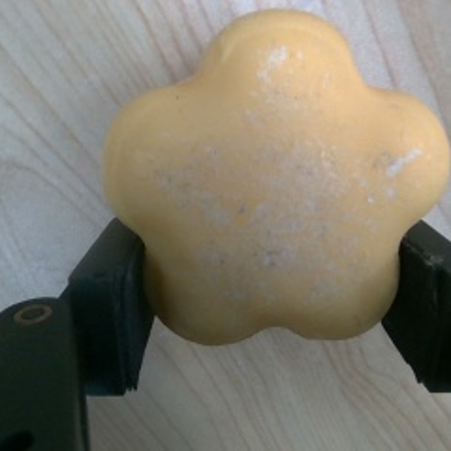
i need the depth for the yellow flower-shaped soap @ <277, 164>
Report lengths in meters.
Around 0.065 meters.
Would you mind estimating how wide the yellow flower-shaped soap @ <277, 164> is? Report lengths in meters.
Around 0.058 meters.
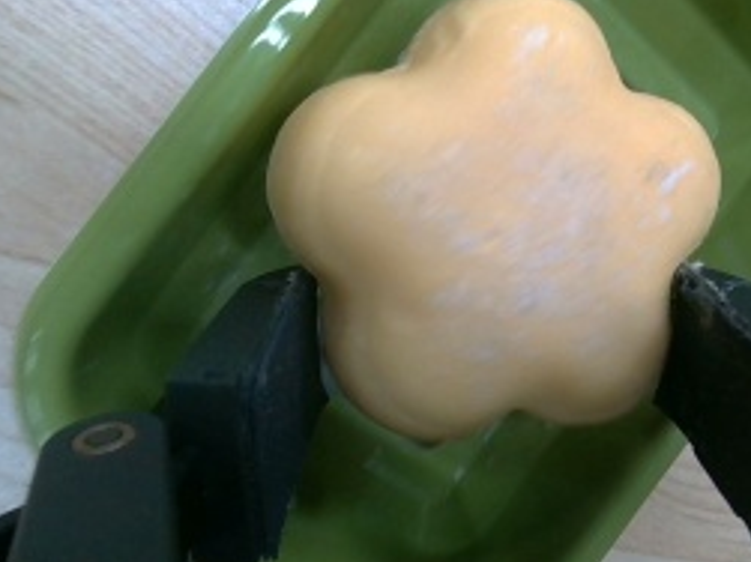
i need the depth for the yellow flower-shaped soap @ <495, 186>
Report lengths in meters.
Around 0.072 meters.
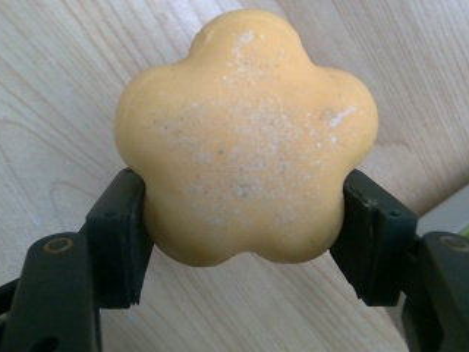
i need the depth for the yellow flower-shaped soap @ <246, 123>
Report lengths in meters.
Around 0.067 meters.
